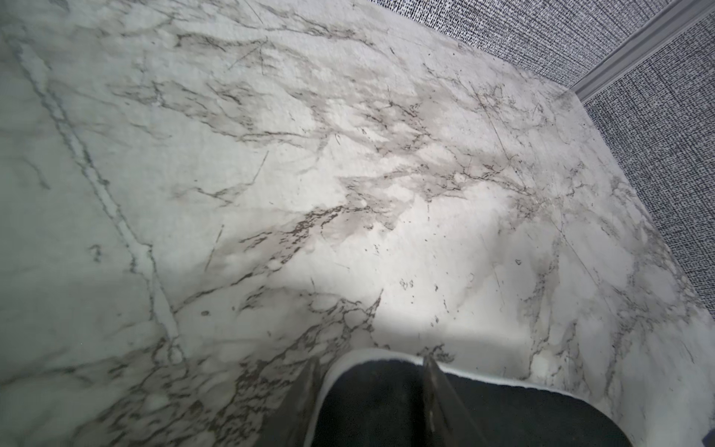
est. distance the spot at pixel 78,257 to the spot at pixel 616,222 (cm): 53
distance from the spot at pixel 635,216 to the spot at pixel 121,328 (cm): 62
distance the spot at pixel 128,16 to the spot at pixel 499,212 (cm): 28
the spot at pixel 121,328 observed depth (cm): 9
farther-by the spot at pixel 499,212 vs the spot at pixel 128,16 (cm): 9
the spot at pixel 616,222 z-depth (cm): 35
